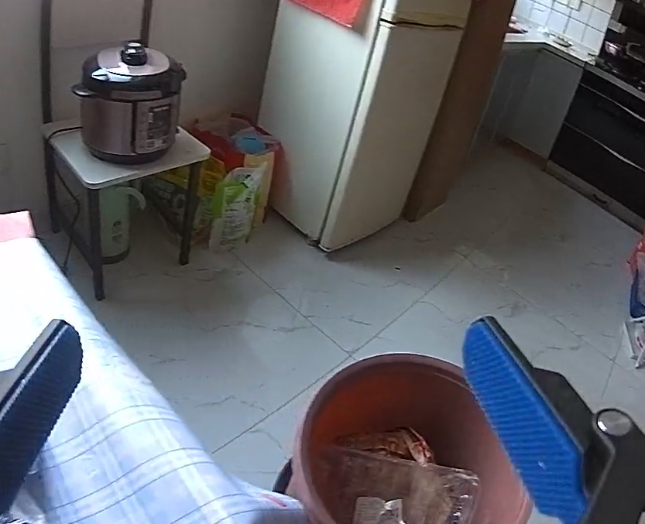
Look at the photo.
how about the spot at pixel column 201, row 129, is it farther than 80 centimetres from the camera yes
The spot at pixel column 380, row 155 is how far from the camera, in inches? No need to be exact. The camera is 63 inches from the spot at pixel column 380, row 155.
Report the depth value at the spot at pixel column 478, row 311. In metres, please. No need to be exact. Maybe 1.74 metres.
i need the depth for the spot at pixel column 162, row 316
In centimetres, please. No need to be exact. Its depth is about 137 centimetres.
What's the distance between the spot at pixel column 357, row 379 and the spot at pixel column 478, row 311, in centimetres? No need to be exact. approx 135 centimetres
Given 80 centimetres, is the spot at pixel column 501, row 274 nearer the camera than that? no
